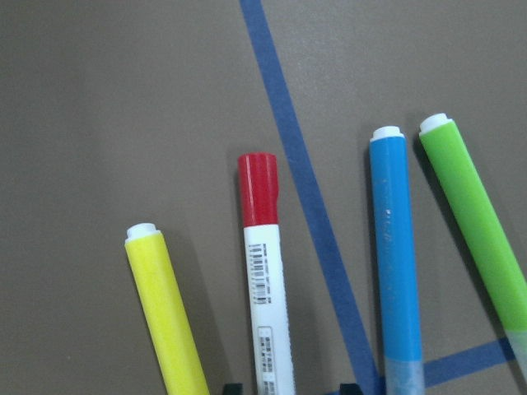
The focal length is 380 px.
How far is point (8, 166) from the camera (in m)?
0.172
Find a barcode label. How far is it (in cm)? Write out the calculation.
Pixel: (258, 269)
Opposite edges: (256, 245), (262, 304)
Span in the image = √((262 - 256)² + (304 - 245)²) = 59 px
Physical span ≈ 2.4 cm
Distance from the camera = focal length × physical span / span in the image = 380 × 2.4 / 59 = 15.5 cm
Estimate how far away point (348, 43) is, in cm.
18.5
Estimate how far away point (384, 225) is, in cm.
16.2
